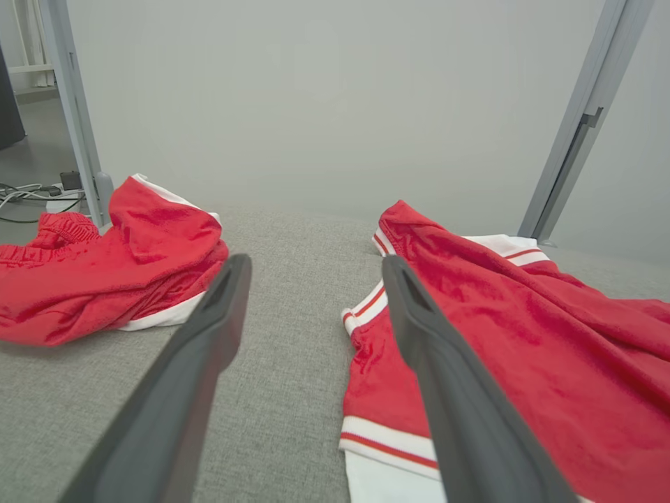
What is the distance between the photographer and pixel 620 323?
0.252m

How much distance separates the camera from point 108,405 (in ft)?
0.635

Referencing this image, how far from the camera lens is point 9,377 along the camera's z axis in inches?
8.01

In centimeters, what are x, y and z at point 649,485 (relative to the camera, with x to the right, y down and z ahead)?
(15.3, 11.4, 16.3)

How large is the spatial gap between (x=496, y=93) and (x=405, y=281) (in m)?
0.627

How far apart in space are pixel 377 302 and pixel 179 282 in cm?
15.6

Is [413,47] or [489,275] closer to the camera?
[489,275]

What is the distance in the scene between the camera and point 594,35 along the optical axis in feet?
1.725

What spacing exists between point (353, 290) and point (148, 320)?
0.526ft

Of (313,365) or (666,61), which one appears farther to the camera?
(666,61)

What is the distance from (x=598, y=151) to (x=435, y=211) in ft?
0.986

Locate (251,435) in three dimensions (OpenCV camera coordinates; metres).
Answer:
(-0.046, 0.101, 0.187)

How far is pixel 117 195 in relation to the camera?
28.0cm

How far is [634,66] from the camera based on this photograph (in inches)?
21.03

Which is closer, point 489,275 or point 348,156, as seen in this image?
point 489,275

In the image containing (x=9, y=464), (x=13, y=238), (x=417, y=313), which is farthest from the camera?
(x=13, y=238)

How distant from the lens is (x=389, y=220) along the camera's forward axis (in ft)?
1.100

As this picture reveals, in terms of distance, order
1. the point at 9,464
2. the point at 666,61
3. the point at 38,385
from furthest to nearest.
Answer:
the point at 666,61 > the point at 38,385 > the point at 9,464

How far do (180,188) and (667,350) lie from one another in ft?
2.799

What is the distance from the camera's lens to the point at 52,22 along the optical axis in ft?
2.183

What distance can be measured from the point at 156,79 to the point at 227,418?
0.734 meters

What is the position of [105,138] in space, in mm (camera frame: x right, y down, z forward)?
(-545, -267, 781)

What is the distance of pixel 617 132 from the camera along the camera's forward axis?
58.7 centimetres
